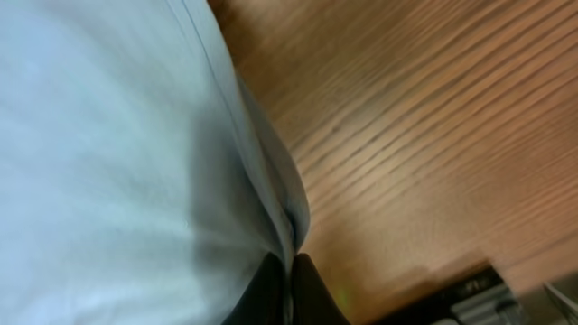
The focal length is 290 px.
- What depth does the camera see pixel (x=548, y=272) at, in cm?
= 26
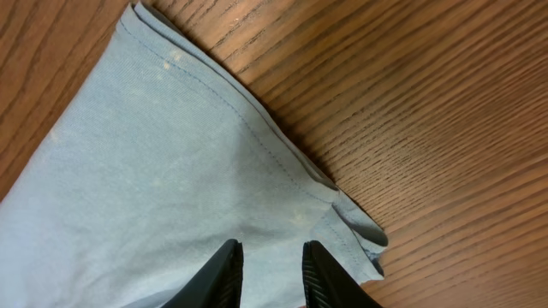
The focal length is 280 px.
- What depth does the camera see pixel (x=148, y=39) at, in cm?
= 13
